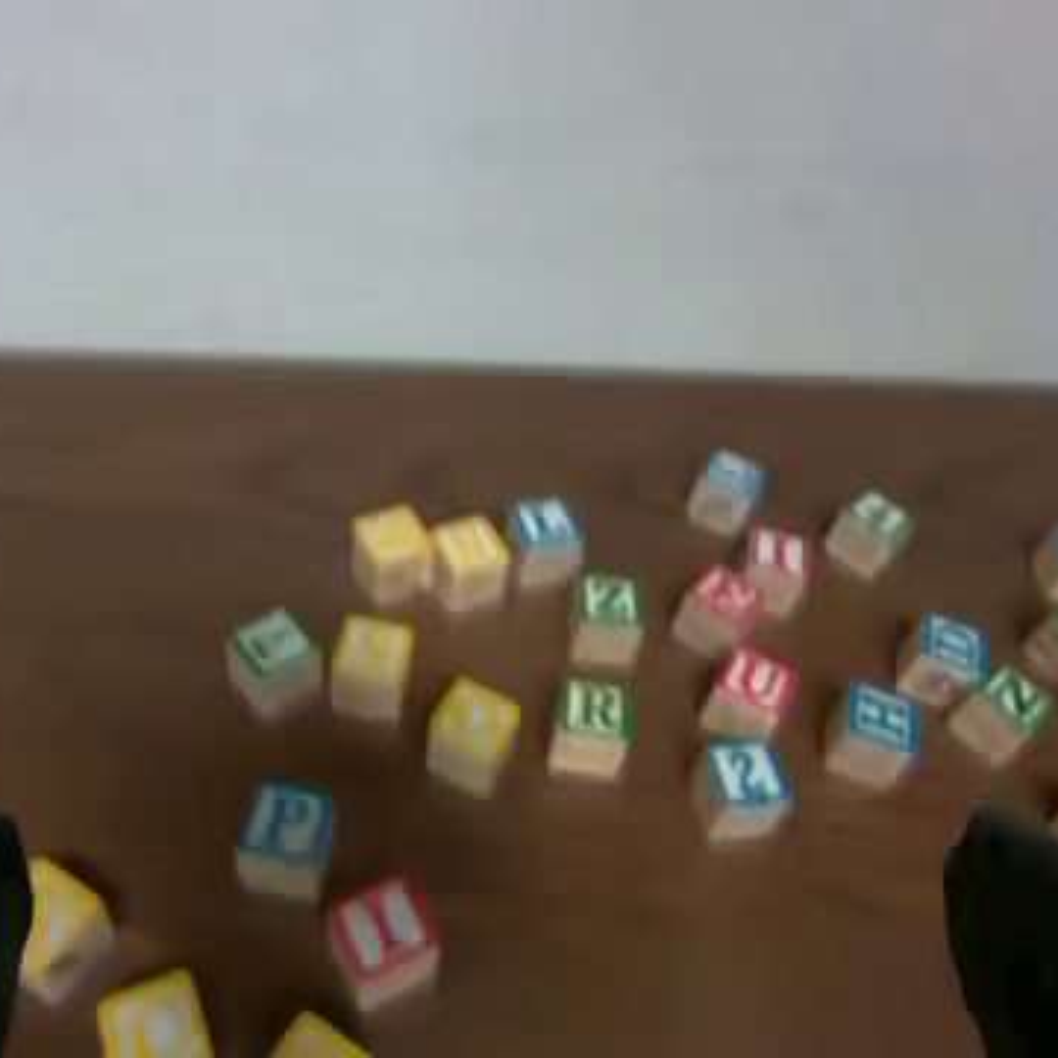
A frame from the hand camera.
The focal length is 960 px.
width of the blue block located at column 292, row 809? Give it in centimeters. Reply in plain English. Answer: To grasp the blue block located at column 292, row 809, the gripper must open about 3.0 cm.
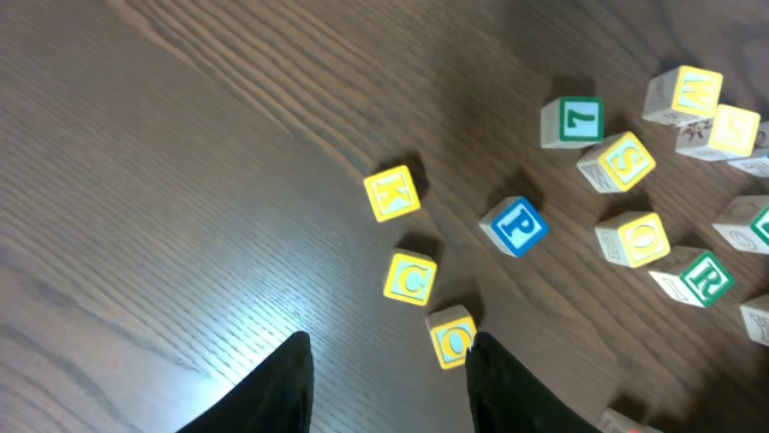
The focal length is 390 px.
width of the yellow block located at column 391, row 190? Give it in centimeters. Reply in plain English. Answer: To grasp the yellow block located at column 391, row 190, the gripper must open about 3.0 cm.
